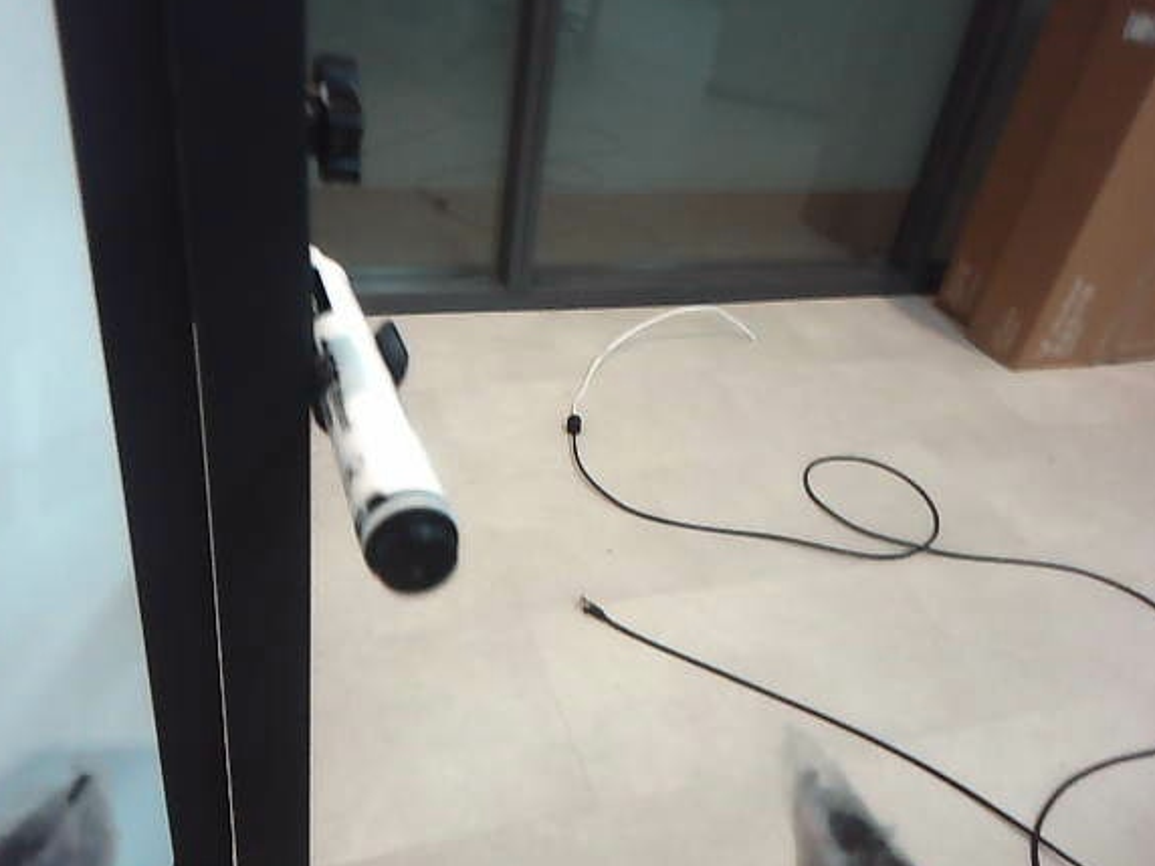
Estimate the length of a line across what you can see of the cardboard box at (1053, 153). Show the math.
Actual size ≈ 80.6 cm
Opposite edges: (1053, 3), (1053, 366)
Apparent size = 366 − 3 = 363 px
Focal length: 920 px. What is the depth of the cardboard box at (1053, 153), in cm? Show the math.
Distance = focal length × actual size / apparent size = 920 × 80.6 / 363 = 204.3 cm
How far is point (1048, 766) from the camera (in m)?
1.181
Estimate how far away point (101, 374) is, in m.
0.179
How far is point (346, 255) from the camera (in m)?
1.872
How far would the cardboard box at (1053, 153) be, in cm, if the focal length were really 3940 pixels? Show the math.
Distance = focal length × actual size / apparent size = 3940 × 80.6 / 363 = 874.8 cm
